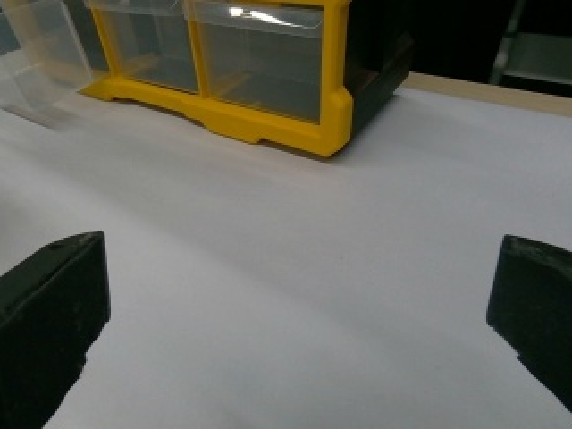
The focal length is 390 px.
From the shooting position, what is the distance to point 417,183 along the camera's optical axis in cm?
27.7

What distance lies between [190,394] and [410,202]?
0.584 feet

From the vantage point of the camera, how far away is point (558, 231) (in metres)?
0.239

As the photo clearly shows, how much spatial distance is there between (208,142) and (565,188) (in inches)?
10.33

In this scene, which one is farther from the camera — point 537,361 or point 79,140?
point 79,140

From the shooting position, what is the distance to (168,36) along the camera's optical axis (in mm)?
320

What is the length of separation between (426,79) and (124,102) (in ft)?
1.037

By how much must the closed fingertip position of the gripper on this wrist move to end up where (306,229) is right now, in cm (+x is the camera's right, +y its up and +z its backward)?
(1.2, -0.3, -13.2)

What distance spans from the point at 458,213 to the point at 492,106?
0.163 meters

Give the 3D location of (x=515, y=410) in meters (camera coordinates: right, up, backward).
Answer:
(0.092, -0.079, -0.162)

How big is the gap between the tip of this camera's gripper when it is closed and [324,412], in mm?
91

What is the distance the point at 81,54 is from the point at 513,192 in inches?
14.89

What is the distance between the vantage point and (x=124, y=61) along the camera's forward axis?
0.370 metres

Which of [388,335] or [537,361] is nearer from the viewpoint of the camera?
[537,361]

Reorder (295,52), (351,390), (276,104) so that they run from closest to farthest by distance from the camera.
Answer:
(351,390) → (295,52) → (276,104)

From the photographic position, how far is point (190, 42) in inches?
12.22

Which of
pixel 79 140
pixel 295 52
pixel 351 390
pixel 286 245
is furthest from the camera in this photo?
pixel 79 140

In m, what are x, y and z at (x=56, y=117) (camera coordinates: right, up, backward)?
(-0.233, 0.099, -0.377)

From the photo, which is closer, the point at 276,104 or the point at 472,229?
the point at 472,229

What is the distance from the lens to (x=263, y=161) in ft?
0.997

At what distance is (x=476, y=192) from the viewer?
10.59 inches

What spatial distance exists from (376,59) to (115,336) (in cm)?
26.0

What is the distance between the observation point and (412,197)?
10.48 inches

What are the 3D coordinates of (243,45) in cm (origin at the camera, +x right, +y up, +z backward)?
(-3.2, 12.6, -28.8)

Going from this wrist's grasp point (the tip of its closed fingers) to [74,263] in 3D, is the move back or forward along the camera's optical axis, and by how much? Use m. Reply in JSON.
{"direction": "back", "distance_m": 0.039}

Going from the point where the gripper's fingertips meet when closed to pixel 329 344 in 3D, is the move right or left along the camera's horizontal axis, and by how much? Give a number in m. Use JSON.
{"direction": "right", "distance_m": 0.020}

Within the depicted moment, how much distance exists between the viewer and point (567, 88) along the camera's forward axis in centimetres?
121.9
